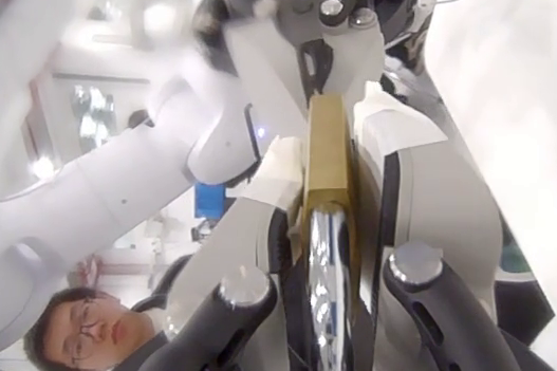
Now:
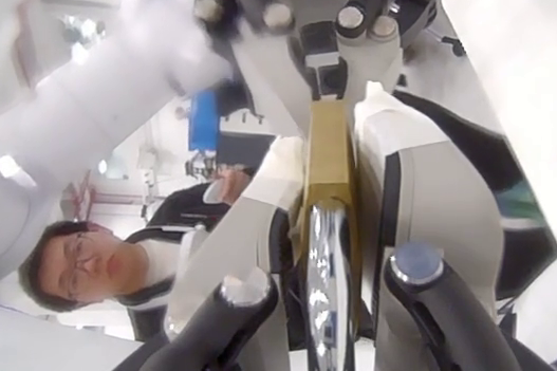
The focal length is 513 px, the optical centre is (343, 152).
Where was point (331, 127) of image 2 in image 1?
moved
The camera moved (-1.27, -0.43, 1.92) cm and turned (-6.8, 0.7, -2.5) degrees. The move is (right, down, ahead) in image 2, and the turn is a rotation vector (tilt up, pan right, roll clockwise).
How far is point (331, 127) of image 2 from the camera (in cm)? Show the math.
In image 1: it moved, so can't triangulate
Depth by eye ≈ 12.1 cm
